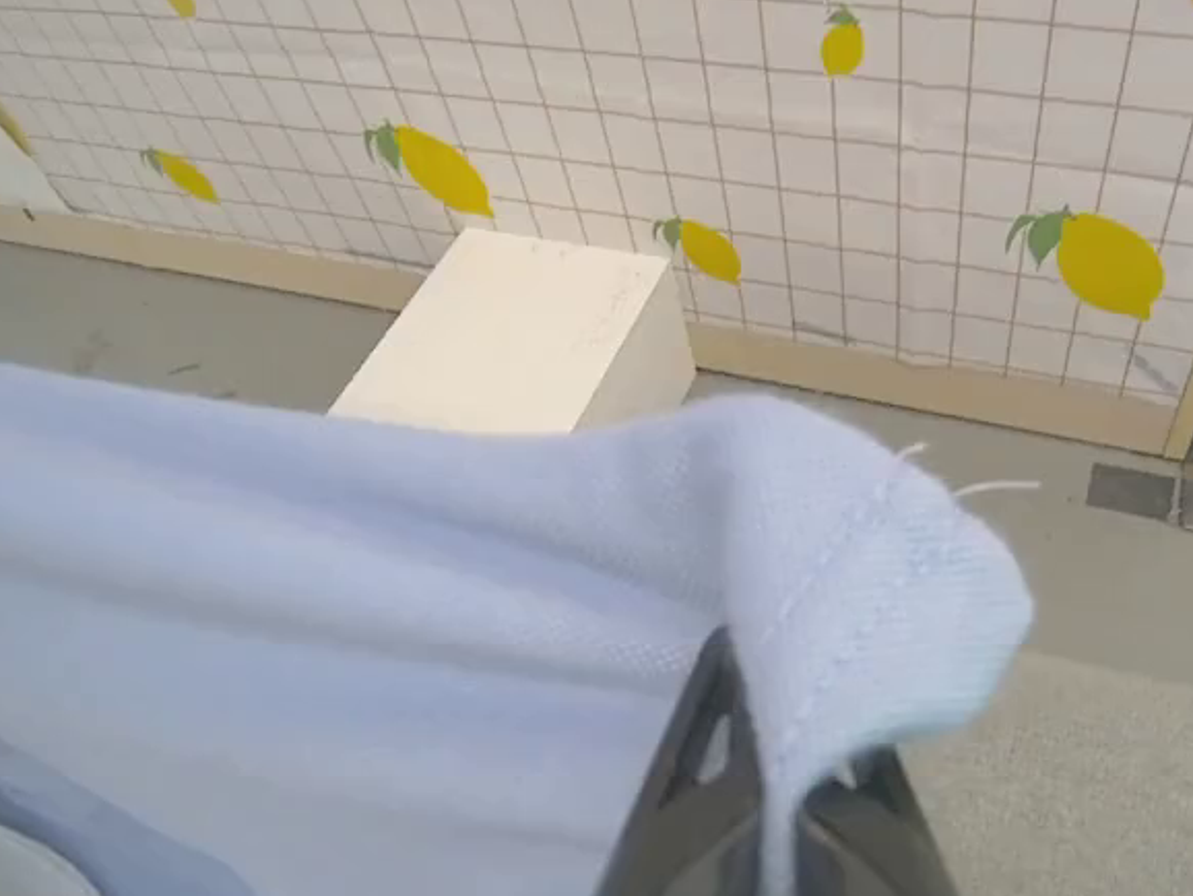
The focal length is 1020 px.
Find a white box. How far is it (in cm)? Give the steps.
Position in the image: (525, 337)
Opposite edges: (396, 319), (694, 363)
Size in the image = sqrt((694 - 396)^2 + (363 - 319)^2) = 301 px
Real size ≈ 27.9 cm
Distance = focal length * real size / size in the image = 1020 * 27.9 / 301 = 94.5 cm
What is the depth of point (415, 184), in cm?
96.3
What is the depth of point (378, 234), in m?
1.04
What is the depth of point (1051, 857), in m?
0.37
